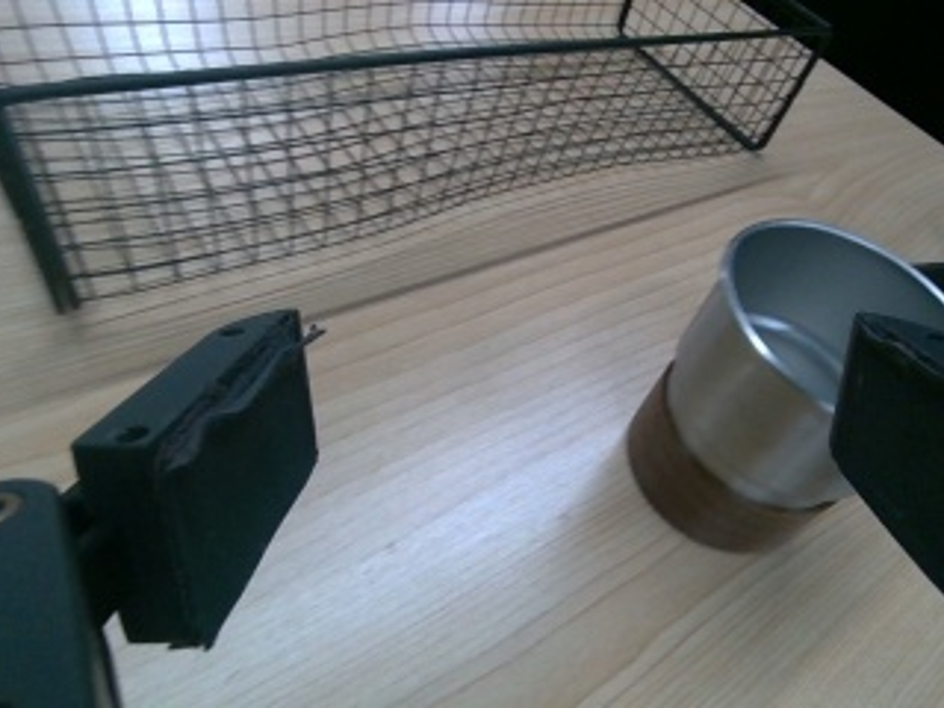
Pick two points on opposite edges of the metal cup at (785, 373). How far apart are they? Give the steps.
True size: about 10.9 cm
Opposite edges: (664, 511), (890, 254)
Size in pixels = sqrt((890 - 664)^2 + (511 - 254)^2) = 342 px
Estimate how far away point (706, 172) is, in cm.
36.5
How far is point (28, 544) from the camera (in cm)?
5.7
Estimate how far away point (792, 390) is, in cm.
15.4
